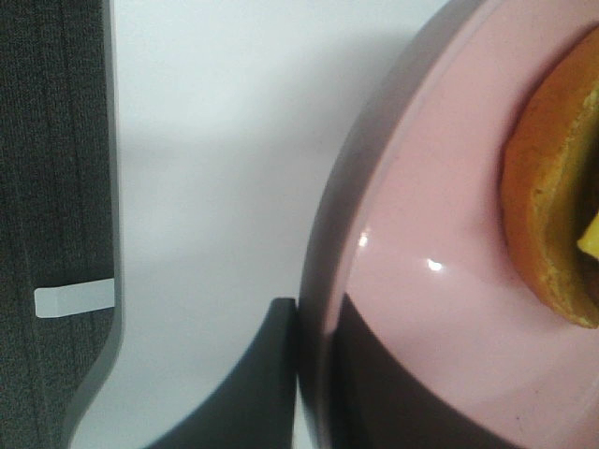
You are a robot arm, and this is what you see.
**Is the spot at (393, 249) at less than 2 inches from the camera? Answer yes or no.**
no

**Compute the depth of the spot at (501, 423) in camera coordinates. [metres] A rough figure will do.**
Maybe 0.15 metres.

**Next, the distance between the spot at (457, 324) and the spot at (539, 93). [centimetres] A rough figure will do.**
It comes to 7 centimetres.

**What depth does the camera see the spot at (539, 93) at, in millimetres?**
Its depth is about 133 millimetres.

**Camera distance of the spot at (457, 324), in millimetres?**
Around 146 millimetres.

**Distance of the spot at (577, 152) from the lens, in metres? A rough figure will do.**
About 0.13 metres.

